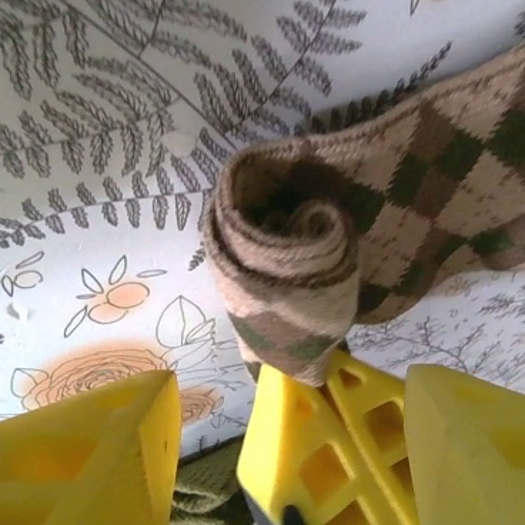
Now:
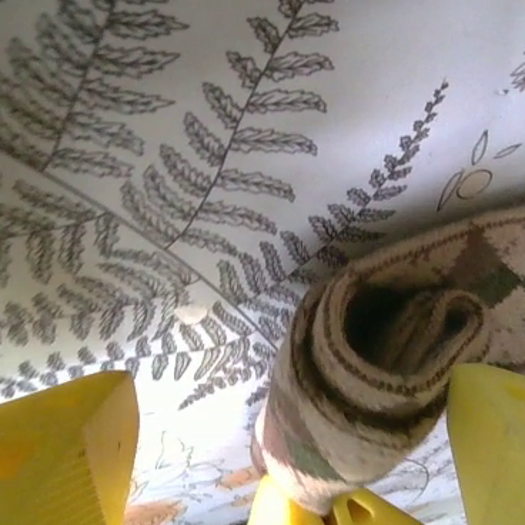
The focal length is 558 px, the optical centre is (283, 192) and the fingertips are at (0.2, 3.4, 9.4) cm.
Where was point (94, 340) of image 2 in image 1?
[89, 173]
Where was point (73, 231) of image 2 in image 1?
[42, 33]
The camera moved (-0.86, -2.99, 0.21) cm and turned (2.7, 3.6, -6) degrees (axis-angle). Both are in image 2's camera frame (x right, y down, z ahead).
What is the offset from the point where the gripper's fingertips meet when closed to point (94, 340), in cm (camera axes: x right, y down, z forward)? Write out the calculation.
Match in image 1: (89, 173)
Lens distortion: small
With the camera's turn undone = (89, 173) rotated by (-2.7, -3.6, 6) degrees = (51, 177)
Parallax in y = 177 - 340 = -163 px
Pixels from centre = 177 - 192 = -15 px
Depth = (focal length * move down - pixels from centre * move ahead) / parallax = (558 * (-2.99) - (-15) * 0.21) / (-163) = (-1668.42 - (-3.15)) / (-163) = -1665.27 / (-163) = 10.2 cm
Right of the camera = (x - centre x) * depth / focal length = (94 - 283) * 10.2 / 558 = -3.5 cm
Down from the camera = (y - centre y) * depth / focal length = (340 - 192) * 10.2 / 558 = 2.7 cm
Offset = (right, down, depth) - fingertips = (-3.5, 2.7, 10.2) - (0.2, 3.4, 9.4) = (-3.7, -0.7, 0.8) cm
Between the fingers? maybe
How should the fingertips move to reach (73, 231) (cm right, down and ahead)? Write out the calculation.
Match in image 1: (42, 33)
Lens distortion: small
With the camera's turn undone = (42, 33) rotated by (-2.7, -3.6, 6) degrees = (20, 31)
Parallax in y = 31 - 231 = -200 px
Pixels from centre = 31 - 192 = -161 px
Depth = (focal length * move down - pixels from centre * move ahead) / parallax = (558 * (-2.99) - (-161) * 0.21) / (-200) = (-1668.42 - (-33.81)) / (-200) = -1634.61 / (-200) = 8.2 cm
Right of the camera = (x - centre x) * depth / focal length = (73 - 283) * 8.2 / 558 = -3.1 cm
Down from the camera = (y - centre y) * depth / focal length = (231 - 192) * 8.2 / 558 = 0.6 cm
Offset = (right, down, depth) - fingertips = (-3.1, 0.6, 8.2) - (0.2, 3.4, 9.4) = (-3.3, -2.8, -1.2) cm
Between the fingers? no
